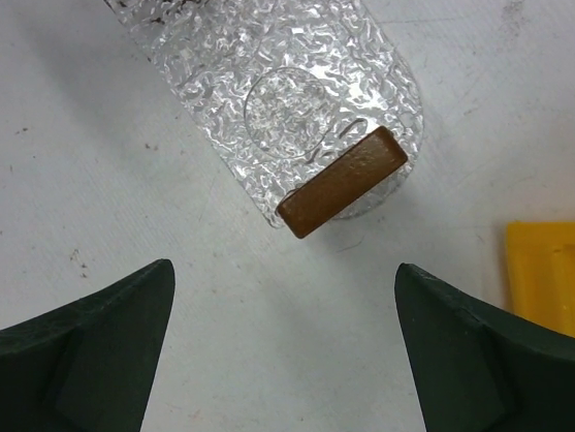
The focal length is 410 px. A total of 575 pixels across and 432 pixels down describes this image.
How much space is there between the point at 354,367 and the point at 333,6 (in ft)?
0.740

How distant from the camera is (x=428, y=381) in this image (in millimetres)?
113

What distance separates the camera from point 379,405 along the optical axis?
265 millimetres

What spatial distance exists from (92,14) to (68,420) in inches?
10.92

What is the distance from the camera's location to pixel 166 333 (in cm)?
29.0

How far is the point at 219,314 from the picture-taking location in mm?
280

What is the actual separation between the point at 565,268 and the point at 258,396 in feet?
0.670

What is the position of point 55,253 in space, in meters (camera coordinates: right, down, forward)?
(-0.173, 0.028, 0.302)

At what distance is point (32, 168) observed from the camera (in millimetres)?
297

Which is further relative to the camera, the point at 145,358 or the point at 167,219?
the point at 167,219

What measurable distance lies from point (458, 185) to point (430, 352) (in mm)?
153

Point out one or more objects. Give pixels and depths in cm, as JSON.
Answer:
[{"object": "yellow bin", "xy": [562, 278], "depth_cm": 19.4}]

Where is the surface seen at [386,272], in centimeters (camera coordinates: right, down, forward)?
(6.2, 3.5, 25.4)

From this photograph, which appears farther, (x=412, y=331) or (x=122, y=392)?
(x=412, y=331)

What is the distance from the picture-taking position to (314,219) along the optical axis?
17.5 centimetres

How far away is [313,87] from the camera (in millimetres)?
247

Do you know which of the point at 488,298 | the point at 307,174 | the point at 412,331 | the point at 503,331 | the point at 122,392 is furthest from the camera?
the point at 488,298

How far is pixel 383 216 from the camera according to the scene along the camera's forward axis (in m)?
0.251
